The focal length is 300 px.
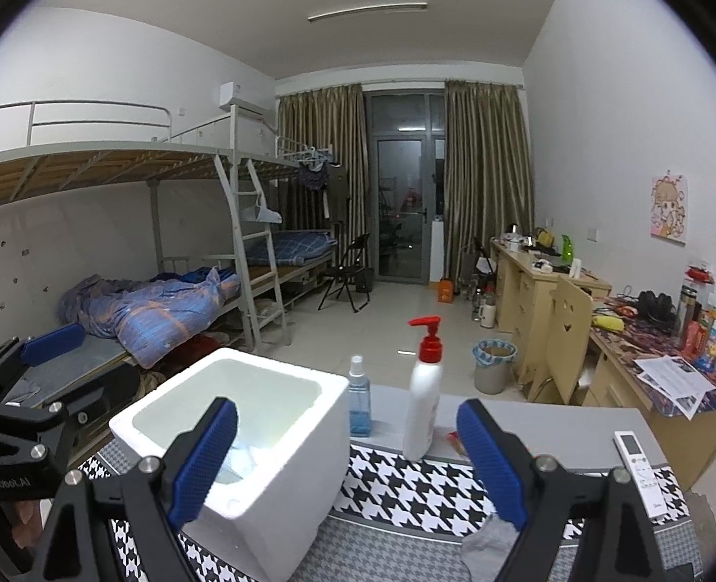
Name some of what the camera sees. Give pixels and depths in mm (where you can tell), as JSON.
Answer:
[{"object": "houndstooth cloth", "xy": [410, 491], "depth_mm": 312}, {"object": "grey cloth", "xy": [489, 550], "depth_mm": 206}, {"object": "white foam box", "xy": [277, 481], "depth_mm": 169}, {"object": "remote", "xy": [640, 464]}, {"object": "pump bottle", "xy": [423, 402], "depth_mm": 332}]

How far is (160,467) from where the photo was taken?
0.061m

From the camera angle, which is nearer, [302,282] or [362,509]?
[362,509]

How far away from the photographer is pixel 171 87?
80.09 inches

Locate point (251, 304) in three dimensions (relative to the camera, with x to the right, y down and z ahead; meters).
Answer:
(-0.682, 0.079, 1.868)

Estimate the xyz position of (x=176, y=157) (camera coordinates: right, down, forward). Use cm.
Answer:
(-116.1, -90.2, 158.3)

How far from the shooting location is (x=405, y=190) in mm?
3804

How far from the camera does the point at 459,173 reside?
11.034ft

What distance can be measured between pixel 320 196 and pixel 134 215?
2.388m

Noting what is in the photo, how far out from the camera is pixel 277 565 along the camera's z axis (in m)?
0.169

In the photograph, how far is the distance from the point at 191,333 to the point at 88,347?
69.4cm

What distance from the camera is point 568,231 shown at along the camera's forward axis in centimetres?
213.4

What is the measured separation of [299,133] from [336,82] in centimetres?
91.3

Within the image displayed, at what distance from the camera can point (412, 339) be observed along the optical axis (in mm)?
2428

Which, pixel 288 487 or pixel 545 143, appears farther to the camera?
pixel 545 143

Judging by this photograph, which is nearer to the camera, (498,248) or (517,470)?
(517,470)

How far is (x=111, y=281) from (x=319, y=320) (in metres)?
1.883

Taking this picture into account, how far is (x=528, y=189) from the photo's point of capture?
122.82 inches
